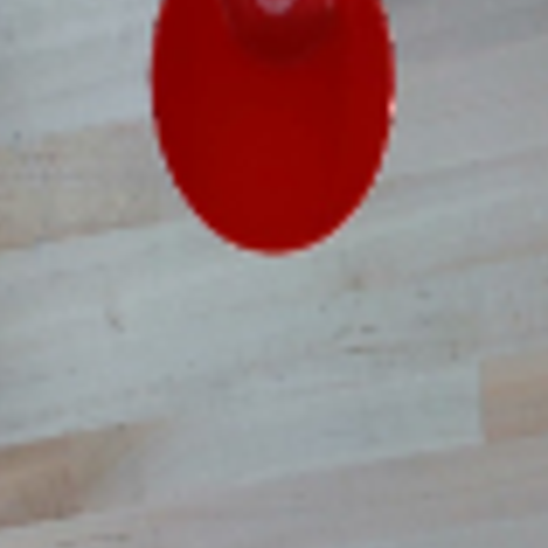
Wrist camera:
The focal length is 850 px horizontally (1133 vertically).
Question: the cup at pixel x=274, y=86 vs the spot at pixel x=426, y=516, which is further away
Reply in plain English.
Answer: I'd go with the spot at pixel x=426, y=516.

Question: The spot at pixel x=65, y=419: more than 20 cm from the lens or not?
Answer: Yes

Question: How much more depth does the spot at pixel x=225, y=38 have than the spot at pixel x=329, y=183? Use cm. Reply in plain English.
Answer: It's 5.0 cm deeper.

